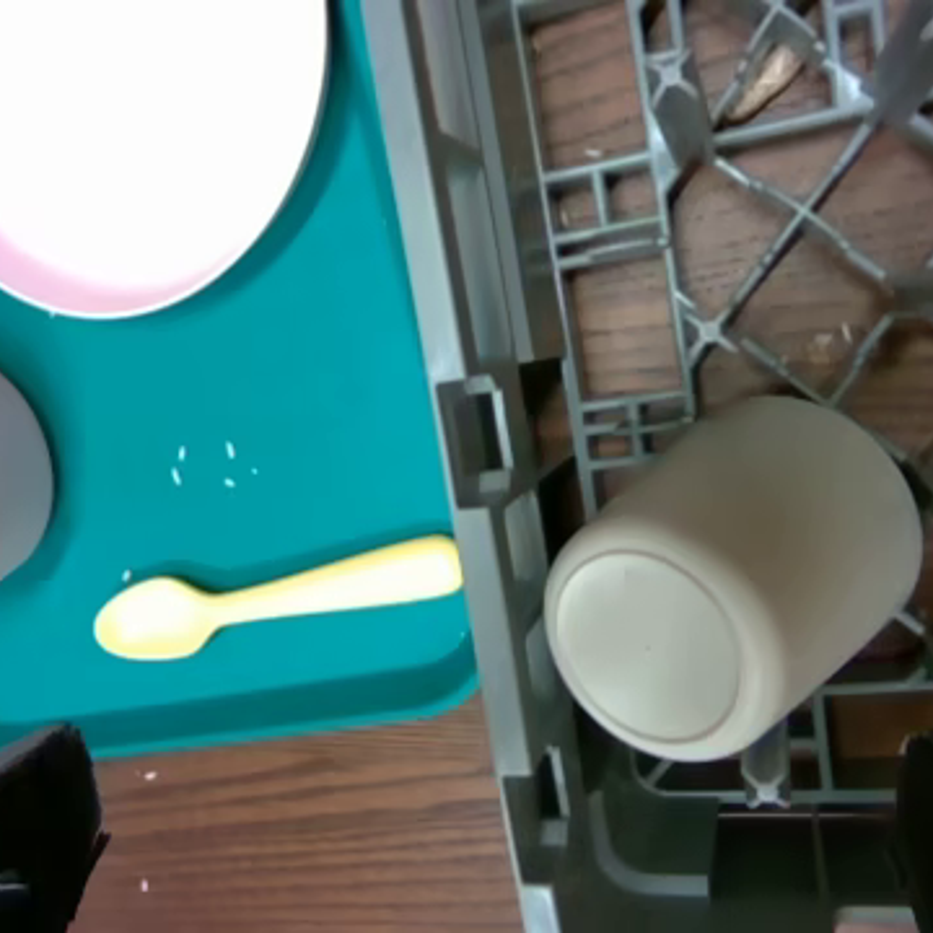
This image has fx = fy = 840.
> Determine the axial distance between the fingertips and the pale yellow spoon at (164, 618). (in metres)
0.203 metres.
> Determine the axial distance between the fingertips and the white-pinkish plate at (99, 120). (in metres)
0.261 metres.
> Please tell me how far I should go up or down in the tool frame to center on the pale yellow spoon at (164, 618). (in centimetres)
12.2 centimetres down.
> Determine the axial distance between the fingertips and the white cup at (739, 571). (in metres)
0.068 metres.
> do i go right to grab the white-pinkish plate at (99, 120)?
No.
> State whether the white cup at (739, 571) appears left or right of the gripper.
Right.
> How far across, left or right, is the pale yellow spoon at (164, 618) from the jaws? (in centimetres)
13.1 centimetres left.
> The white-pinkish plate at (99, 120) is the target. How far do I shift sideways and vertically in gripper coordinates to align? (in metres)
0.147 metres left, then 0.058 metres up.
